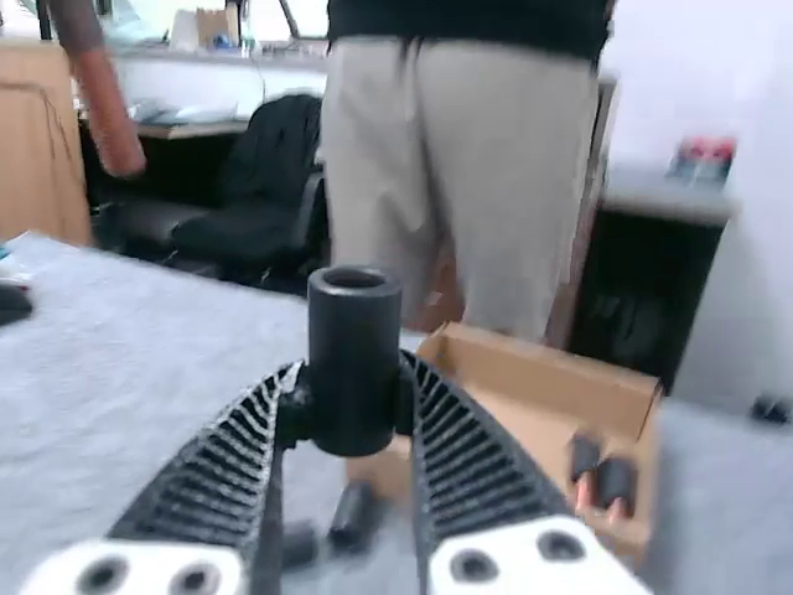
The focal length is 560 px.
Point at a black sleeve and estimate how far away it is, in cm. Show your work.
Pixel: (353, 360)
Endpoints: (306, 359), (398, 361)
Apparent size = sqrt((398 - 306)^2 + (361 - 359)^2) = 92 px
Real size ≈ 1.9 cm
Depth = focal length * real size / apparent size = 560 * 1.9 / 92 = 11.6 cm
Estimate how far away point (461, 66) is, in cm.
54.2
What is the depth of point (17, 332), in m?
0.463
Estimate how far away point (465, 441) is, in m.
0.098
